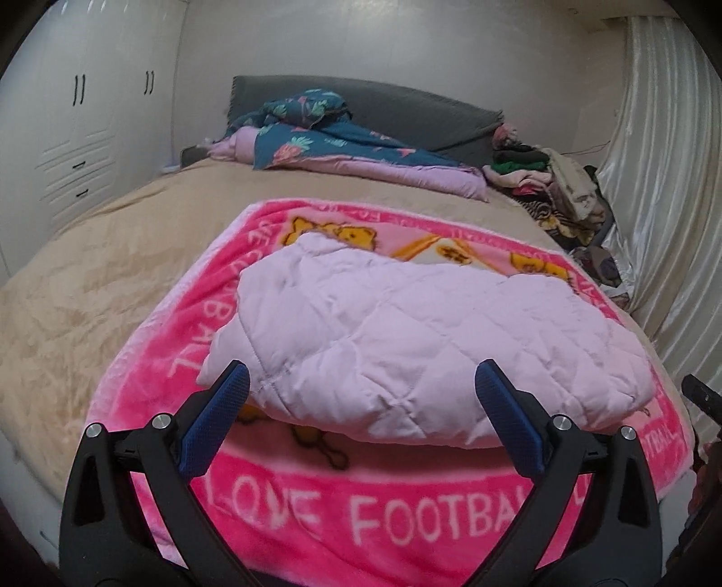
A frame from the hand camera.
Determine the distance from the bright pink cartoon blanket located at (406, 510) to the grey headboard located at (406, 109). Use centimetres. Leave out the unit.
225.0
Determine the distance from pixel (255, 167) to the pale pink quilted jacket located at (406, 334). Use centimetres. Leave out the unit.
134.4
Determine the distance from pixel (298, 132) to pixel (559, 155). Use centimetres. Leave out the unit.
185.3
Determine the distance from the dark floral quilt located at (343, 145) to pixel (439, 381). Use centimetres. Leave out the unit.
136.1
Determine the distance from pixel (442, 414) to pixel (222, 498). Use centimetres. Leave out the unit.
21.0
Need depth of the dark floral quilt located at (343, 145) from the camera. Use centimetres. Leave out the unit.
129.8
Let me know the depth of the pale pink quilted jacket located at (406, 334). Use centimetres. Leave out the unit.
24.5
